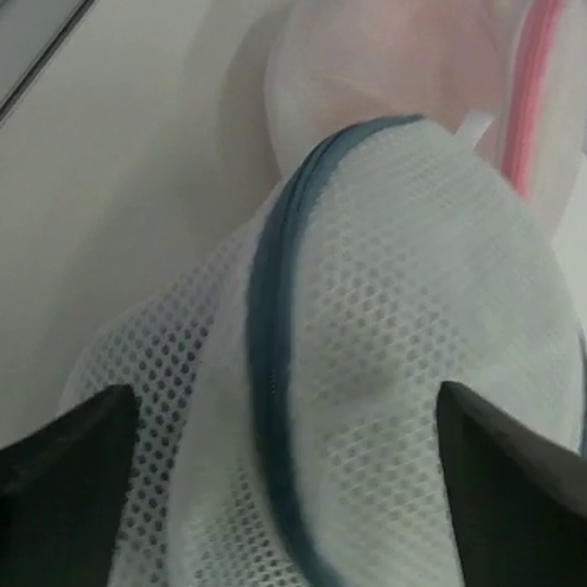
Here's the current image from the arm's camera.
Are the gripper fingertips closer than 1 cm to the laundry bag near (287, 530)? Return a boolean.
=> False
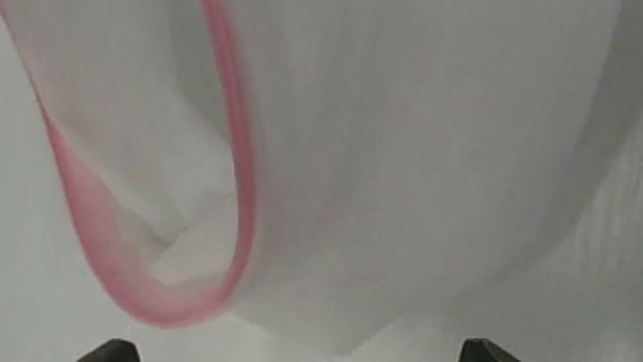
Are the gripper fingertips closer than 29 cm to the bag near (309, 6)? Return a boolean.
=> True
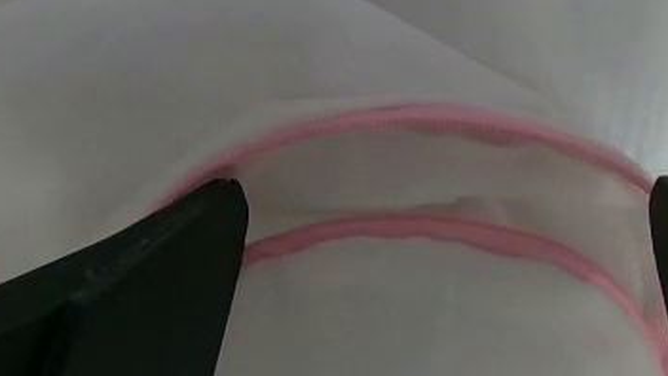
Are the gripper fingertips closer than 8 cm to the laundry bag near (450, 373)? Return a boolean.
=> True
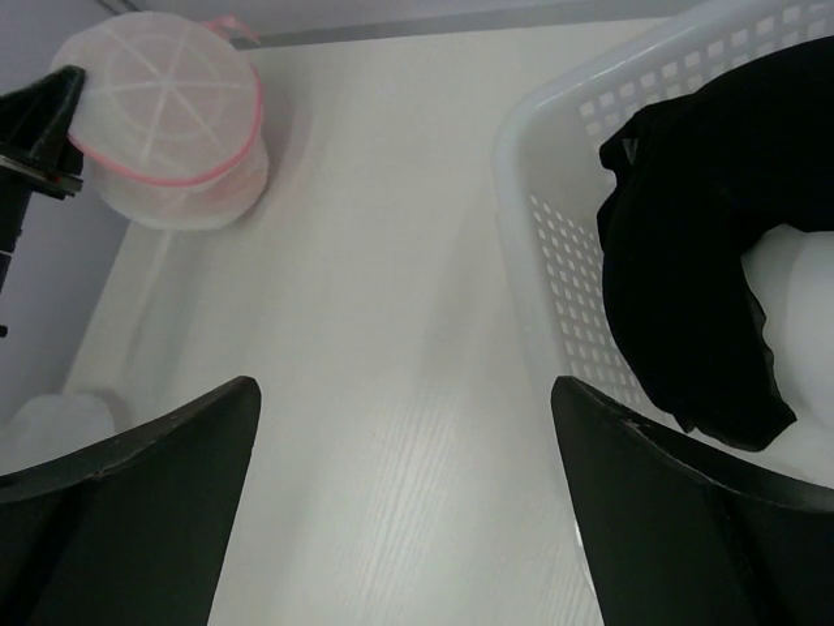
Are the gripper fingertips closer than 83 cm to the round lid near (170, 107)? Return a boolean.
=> True
